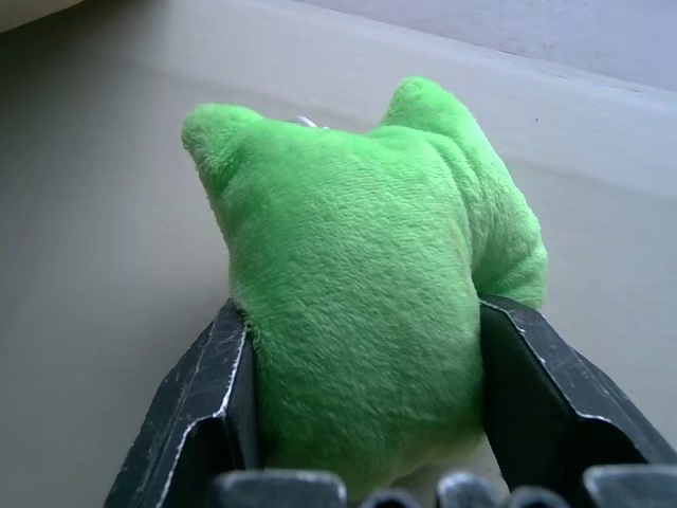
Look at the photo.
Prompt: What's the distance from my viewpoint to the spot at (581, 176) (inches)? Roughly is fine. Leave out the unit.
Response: 5

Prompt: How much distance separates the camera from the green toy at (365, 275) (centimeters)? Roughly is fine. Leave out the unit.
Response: 7

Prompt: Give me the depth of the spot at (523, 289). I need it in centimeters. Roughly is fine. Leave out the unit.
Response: 9

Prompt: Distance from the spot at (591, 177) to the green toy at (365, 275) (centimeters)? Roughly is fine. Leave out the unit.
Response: 11

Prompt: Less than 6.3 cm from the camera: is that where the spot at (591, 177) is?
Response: No.

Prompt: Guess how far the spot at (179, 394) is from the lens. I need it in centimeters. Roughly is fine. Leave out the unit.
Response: 6

